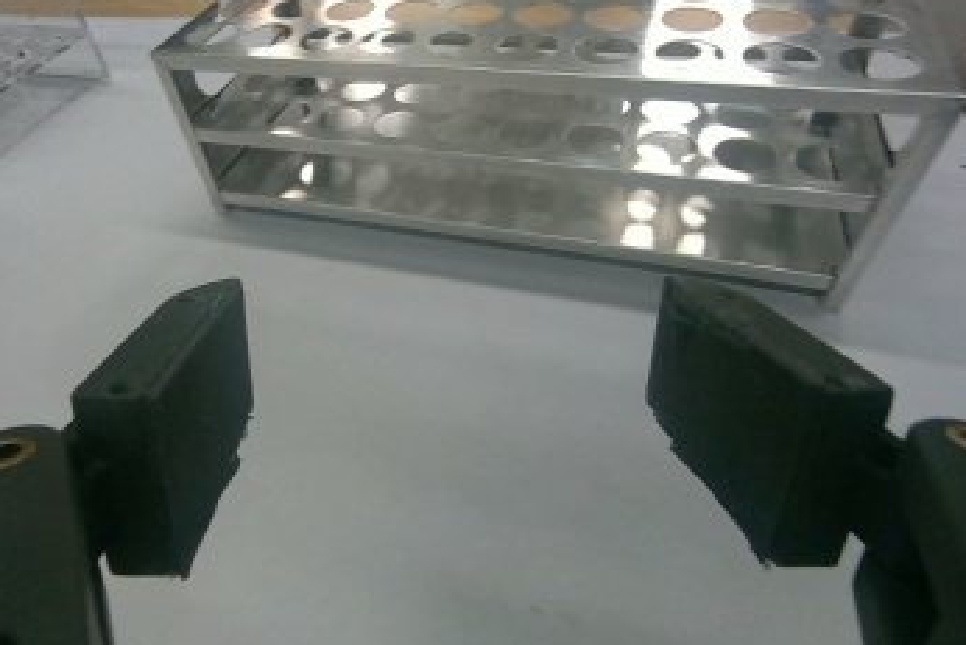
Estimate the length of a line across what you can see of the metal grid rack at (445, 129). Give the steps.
Physical span ≈ 24.2 cm
Edges: (191, 147), (939, 147)
Span in pixels = 939 − 191 = 748 px
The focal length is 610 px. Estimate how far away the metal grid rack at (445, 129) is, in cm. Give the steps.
Depth = focal length × physical span ÷ span in pixels = 610 × 24.2 ÷ 748 = 19.7 cm
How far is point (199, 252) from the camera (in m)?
0.253
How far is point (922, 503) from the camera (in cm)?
5.9
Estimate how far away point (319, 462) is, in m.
0.179
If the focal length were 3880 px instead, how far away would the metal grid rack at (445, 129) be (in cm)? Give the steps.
Depth = focal length × physical span ÷ span in pixels = 3880 × 24.2 ÷ 748 = 125.5 cm
